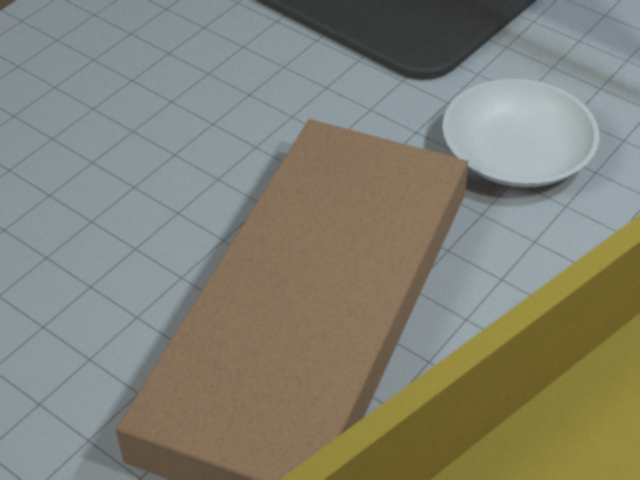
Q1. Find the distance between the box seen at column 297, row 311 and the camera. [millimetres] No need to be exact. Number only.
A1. 585

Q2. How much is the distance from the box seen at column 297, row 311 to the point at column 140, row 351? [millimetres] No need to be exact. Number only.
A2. 89

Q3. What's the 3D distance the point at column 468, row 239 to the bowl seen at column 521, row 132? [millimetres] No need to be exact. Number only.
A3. 94

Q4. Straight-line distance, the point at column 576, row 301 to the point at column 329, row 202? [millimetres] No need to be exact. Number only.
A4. 156

